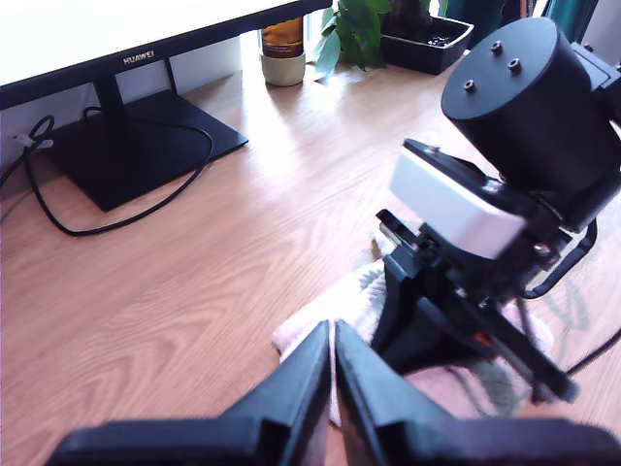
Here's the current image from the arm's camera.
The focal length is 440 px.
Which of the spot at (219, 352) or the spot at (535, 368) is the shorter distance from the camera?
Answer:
the spot at (535, 368)
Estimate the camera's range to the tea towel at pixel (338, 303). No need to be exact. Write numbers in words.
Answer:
three hundred thirty-nine millimetres
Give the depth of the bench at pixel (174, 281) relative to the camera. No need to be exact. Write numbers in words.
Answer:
three hundred sixty-five millimetres
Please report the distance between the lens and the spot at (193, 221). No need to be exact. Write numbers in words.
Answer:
four hundred twenty millimetres
